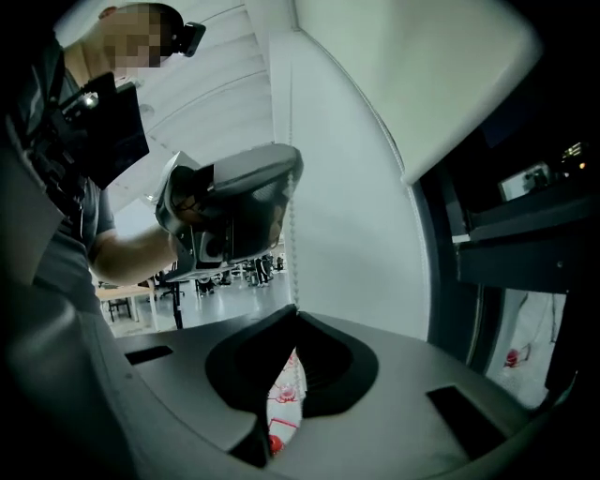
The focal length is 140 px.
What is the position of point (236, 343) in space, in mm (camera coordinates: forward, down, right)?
(57, 50, -29)

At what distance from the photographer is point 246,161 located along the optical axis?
104 millimetres

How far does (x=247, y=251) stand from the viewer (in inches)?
5.64

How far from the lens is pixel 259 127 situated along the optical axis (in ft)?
4.806

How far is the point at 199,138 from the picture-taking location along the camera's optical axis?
144.2 centimetres

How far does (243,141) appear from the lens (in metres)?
1.546

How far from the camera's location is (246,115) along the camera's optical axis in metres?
1.302

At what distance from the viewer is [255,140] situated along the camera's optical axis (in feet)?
5.057

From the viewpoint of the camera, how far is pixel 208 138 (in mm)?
1492

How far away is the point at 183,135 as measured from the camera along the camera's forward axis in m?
1.311

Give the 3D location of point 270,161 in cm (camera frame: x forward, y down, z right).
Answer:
(10.1, -6.1, -2.0)
